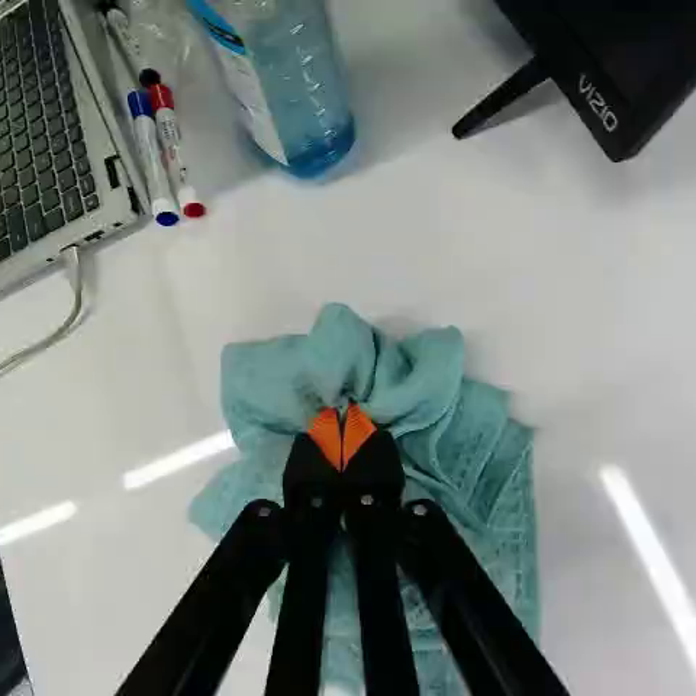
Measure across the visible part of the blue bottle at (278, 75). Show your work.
True size ~ 5.9 cm
Opposite edges: (234, 95), (336, 51)
Apparent size = sqrt((336 - 234)**2 + (95 - 51)**2) = 111 px
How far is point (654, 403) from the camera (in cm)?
18.7
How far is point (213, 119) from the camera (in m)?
0.27
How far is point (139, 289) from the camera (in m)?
0.26
